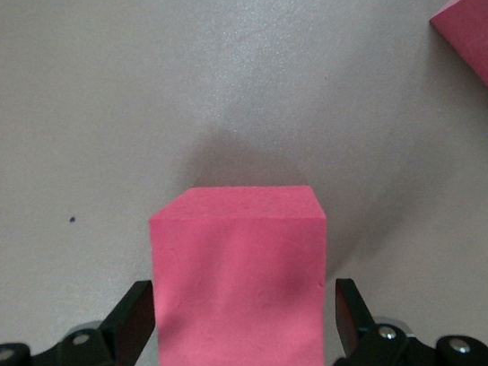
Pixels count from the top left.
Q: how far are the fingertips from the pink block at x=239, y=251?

57 millimetres

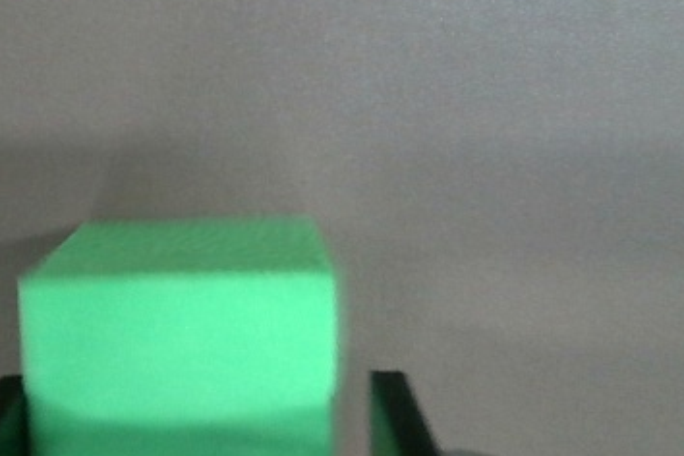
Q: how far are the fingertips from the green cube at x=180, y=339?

30 millimetres

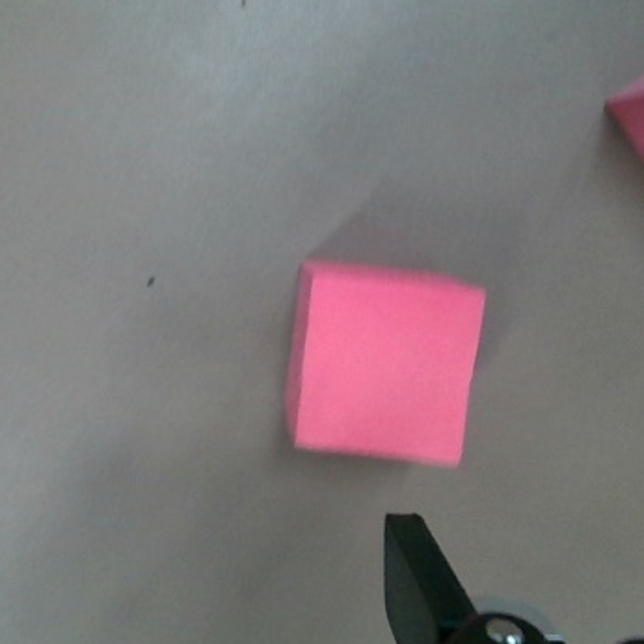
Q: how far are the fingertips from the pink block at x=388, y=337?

113 millimetres

